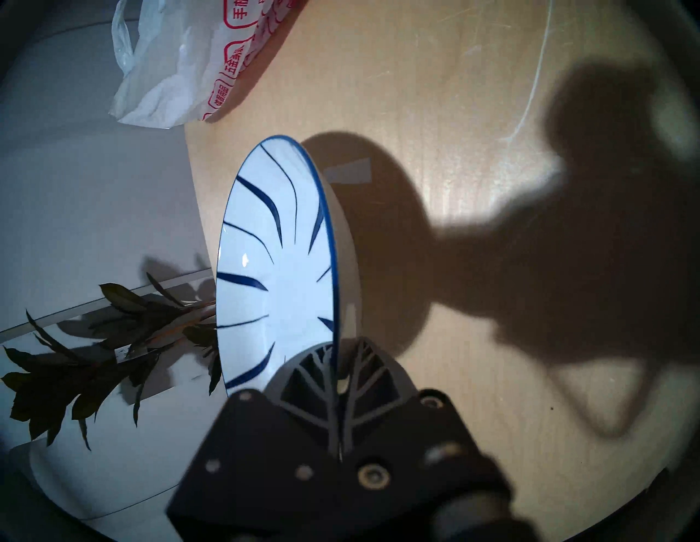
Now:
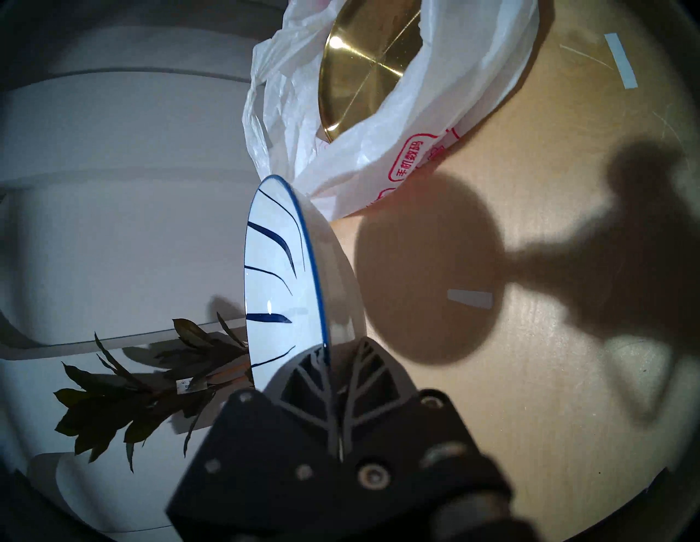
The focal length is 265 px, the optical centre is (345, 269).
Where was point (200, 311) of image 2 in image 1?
[131, 274]
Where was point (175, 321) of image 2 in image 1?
[103, 287]
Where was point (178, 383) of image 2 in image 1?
[117, 351]
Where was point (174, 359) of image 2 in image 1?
[108, 328]
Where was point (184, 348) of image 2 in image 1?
[119, 315]
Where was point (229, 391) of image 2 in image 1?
[174, 354]
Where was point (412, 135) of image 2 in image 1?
out of view
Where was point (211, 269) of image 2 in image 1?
[137, 227]
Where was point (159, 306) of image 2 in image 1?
[88, 275]
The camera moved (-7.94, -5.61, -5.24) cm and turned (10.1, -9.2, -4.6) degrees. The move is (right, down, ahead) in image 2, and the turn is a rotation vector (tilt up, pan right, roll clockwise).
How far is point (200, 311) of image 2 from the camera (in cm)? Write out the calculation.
In image 1: (131, 274)
Lens distortion: too large to triangulate
Estimated depth ≈ 141.5 cm
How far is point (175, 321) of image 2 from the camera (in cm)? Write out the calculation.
In image 1: (103, 287)
Lens distortion: too large to triangulate
Estimated depth ≈ 110.4 cm
